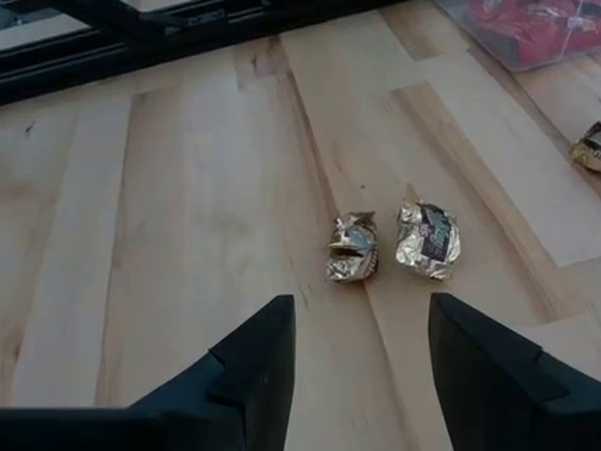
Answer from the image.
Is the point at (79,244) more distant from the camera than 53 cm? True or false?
False
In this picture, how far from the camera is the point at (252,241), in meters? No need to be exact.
0.26 m
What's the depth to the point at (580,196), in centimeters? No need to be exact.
24 cm
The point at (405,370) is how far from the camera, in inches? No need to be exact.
8 in
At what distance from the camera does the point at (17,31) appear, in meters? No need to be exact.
0.52 m
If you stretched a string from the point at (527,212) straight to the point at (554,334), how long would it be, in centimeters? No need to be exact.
7 cm
